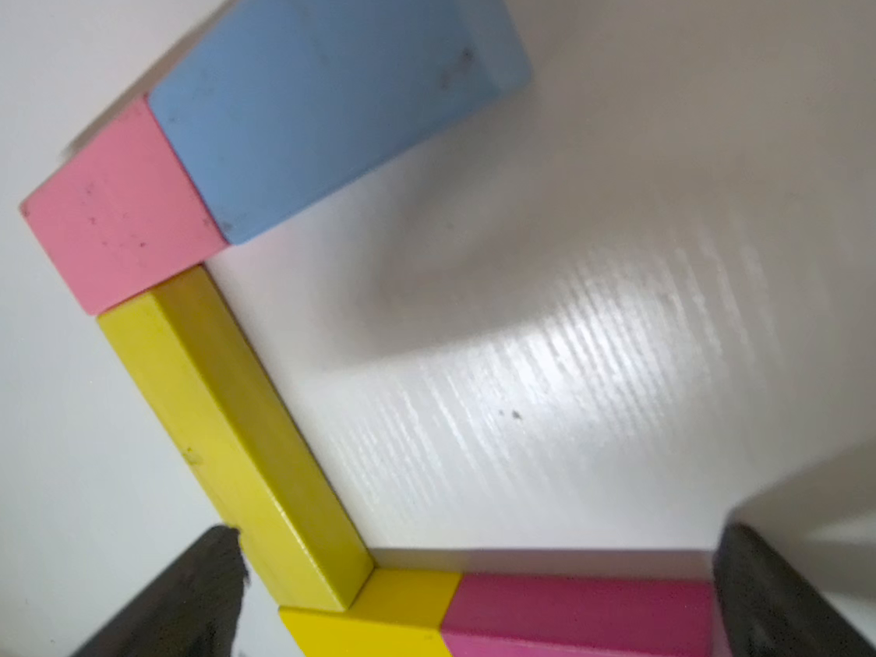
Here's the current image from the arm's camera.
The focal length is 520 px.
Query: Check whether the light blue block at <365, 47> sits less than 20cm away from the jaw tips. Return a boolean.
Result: True
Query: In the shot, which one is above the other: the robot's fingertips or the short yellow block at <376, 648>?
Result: The robot's fingertips
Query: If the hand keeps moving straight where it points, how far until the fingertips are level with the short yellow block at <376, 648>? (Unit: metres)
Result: ~0.016m
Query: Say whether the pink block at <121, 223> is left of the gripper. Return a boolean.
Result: True
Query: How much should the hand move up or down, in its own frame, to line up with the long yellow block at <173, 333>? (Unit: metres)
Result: 0.023m up
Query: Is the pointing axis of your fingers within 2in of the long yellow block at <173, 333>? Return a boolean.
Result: False
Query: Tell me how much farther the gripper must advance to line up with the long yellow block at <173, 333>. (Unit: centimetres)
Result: ~3.7cm
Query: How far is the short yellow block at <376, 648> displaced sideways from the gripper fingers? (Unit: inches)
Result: 1.0in left
